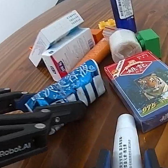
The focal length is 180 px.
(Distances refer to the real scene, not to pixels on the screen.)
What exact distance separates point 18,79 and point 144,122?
9.98 inches

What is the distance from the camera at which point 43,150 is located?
4.49 inches

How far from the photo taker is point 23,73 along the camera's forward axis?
0.332m

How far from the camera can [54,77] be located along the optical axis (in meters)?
0.257

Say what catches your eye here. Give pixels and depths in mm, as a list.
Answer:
- white tube (127, 158): 106 mm

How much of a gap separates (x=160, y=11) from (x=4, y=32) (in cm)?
166.5

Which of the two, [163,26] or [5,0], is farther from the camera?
[5,0]

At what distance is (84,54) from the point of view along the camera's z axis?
10.30 inches

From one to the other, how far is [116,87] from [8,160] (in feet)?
0.398

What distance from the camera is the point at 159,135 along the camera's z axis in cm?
14.0

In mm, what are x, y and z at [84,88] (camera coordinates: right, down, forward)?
(1, 4, 187)

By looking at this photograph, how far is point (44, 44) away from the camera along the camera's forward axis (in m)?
0.242

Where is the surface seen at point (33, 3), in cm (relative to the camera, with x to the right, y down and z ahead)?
(-57.2, -84.9, 173.3)

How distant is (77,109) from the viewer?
0.171m

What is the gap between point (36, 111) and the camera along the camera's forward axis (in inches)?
5.65

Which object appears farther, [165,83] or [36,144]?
[165,83]

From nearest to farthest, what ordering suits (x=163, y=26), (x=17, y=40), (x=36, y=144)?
(x=36, y=144), (x=163, y=26), (x=17, y=40)
